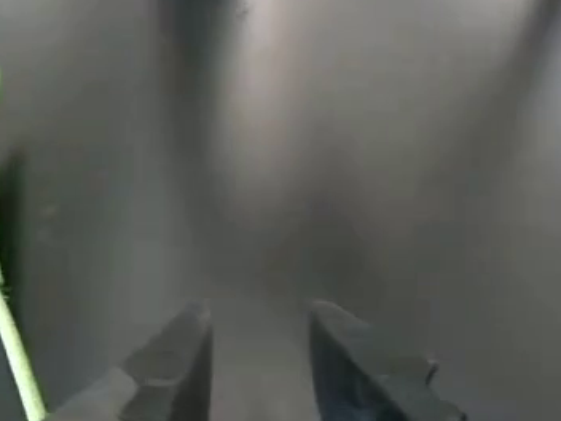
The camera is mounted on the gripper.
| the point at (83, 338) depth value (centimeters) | 14.8 |
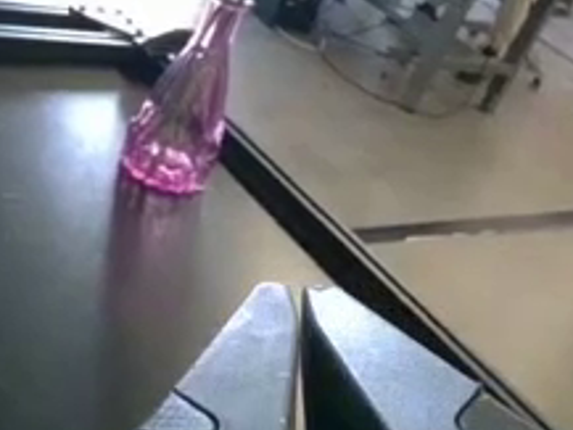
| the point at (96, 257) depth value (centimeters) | 51.4 |
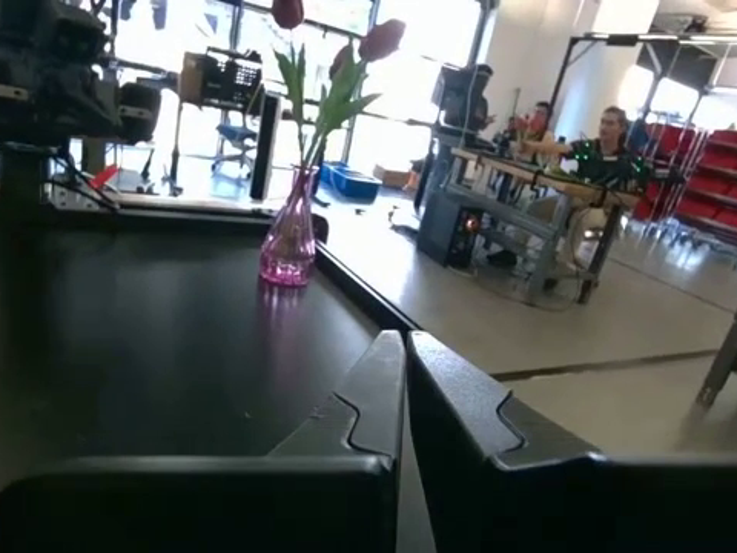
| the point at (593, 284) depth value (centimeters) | 358.4 |
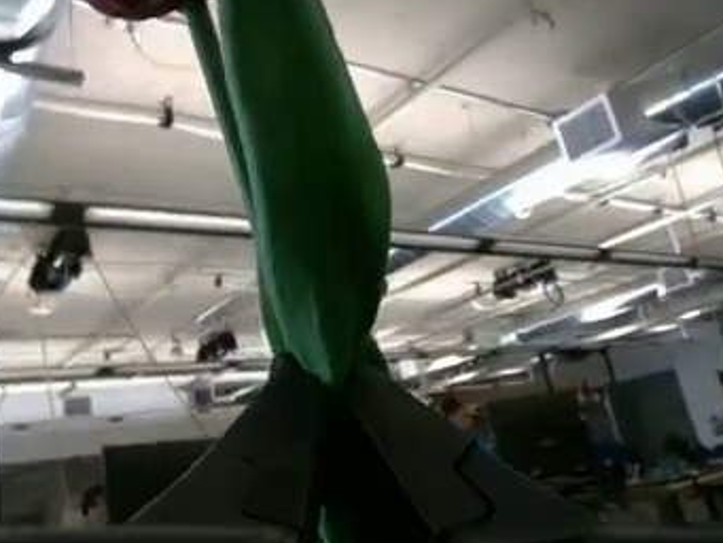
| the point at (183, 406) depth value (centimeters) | 516.3 |
